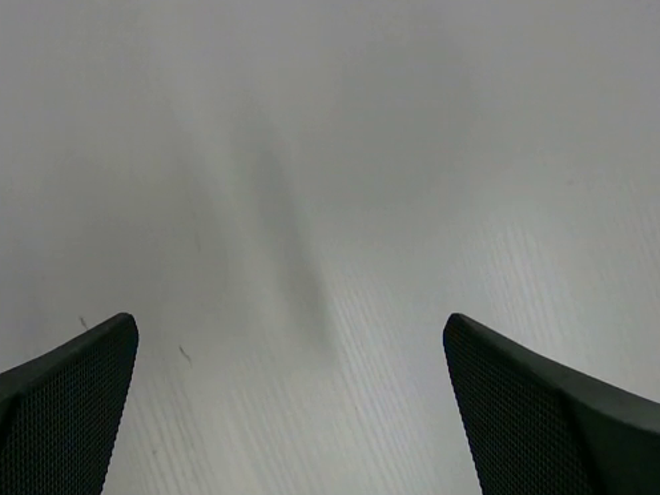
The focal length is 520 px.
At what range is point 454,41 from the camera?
0.310m

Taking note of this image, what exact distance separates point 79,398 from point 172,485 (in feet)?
0.641

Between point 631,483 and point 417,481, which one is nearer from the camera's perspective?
point 631,483

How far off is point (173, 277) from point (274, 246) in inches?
2.27

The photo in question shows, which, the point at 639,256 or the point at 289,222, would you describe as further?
the point at 639,256

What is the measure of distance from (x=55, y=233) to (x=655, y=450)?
0.928ft

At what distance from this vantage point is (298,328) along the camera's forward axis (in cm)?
28.7

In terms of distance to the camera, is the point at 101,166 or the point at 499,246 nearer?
the point at 101,166

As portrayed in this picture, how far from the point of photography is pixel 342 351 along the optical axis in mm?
289

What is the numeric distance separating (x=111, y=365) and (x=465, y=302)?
8.57 inches

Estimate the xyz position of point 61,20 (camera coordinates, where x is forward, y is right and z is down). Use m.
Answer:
(0.282, -0.148, -0.126)

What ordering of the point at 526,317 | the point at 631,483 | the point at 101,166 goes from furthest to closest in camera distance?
the point at 526,317, the point at 101,166, the point at 631,483

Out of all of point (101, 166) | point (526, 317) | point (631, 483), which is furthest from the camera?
point (526, 317)

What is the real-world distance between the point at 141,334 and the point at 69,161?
10.2cm

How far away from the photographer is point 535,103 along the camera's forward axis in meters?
0.313

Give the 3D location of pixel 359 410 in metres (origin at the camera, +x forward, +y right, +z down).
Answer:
(0.288, 0.016, 0.090)

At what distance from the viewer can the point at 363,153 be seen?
29.8cm

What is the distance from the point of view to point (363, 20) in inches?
11.98

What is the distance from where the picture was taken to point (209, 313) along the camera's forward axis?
0.924 ft

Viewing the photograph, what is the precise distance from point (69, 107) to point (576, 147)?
28.9cm

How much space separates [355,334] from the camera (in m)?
0.291

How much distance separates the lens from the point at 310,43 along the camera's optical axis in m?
0.299

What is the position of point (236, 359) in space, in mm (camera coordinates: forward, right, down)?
(282, -51, 62)
